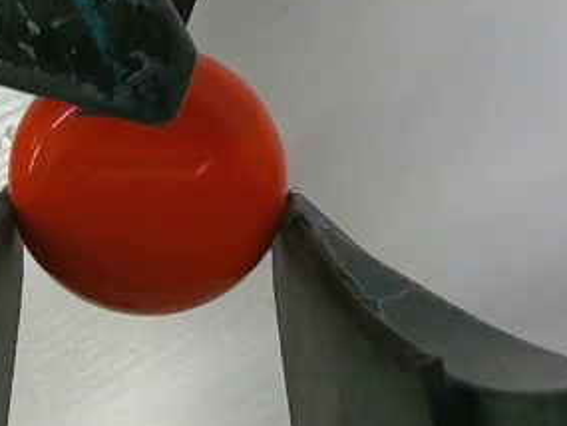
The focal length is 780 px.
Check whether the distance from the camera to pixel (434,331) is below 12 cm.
yes

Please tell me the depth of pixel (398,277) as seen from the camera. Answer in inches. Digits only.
4

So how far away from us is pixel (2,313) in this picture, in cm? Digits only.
12

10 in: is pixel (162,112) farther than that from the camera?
no

